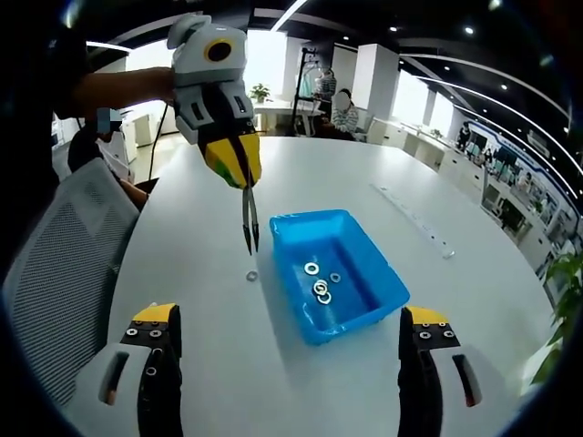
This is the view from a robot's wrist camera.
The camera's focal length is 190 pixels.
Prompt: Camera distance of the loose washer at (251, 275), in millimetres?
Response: 240 mm

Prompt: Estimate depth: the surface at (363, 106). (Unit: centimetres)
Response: 339.0 cm

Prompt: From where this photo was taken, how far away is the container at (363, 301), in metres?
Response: 0.221 m

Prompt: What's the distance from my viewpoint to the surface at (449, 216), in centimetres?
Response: 43.5 cm

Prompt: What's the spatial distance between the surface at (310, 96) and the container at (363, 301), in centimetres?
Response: 192.3 cm

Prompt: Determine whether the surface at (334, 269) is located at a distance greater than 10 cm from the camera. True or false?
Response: True

